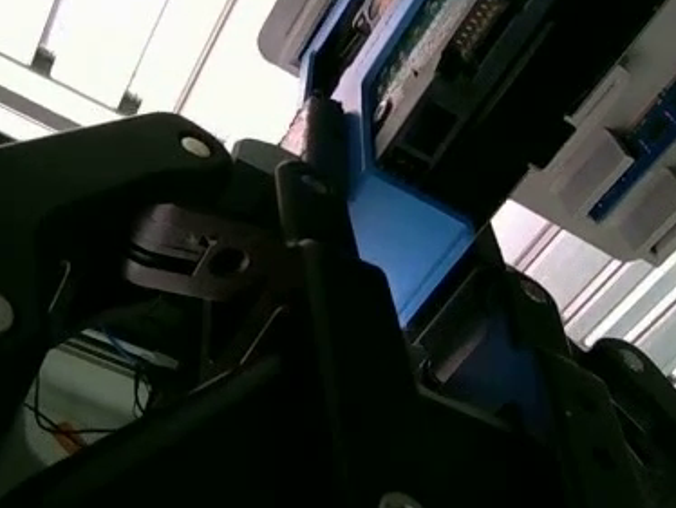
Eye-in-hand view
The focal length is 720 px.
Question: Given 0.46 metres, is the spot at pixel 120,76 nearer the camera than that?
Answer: yep

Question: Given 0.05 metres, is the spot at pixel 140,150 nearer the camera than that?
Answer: nope

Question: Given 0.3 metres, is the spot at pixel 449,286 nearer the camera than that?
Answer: yep

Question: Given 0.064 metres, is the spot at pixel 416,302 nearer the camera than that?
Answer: nope

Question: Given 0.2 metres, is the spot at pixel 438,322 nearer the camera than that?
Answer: yep

